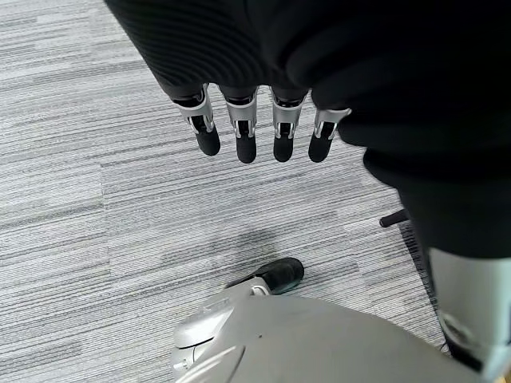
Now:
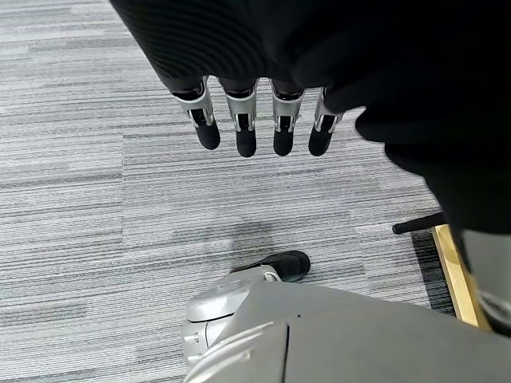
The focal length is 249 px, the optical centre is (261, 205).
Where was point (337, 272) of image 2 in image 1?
[331, 273]
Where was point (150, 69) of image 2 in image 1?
[122, 95]
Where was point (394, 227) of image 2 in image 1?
[380, 220]
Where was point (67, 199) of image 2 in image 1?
[49, 237]
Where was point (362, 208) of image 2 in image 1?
[348, 206]
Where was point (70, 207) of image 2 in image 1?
[54, 244]
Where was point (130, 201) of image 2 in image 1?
[114, 230]
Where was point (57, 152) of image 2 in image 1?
[35, 190]
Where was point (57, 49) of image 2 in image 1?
[24, 86]
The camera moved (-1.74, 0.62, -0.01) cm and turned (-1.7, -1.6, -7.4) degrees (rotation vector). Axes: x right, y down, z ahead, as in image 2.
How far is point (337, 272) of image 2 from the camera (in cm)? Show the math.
In image 1: (331, 273)
Lens distortion: small
Corrected for the turn = (331, 273) rotated by (1.7, 1.6, 7.4) degrees = (329, 274)
Parallax in x = 329 − 337 = -8 px, too small to triangulate
Depth ≈ 56.3 cm
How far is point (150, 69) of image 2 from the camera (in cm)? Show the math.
In image 1: (122, 95)
Lens distortion: small
Corrected for the turn = (122, 95) rotated by (1.7, 1.6, 7.4) degrees = (145, 71)
Parallax in x = 145 − 150 = -5 px, too small to triangulate
Depth ≈ 66.5 cm
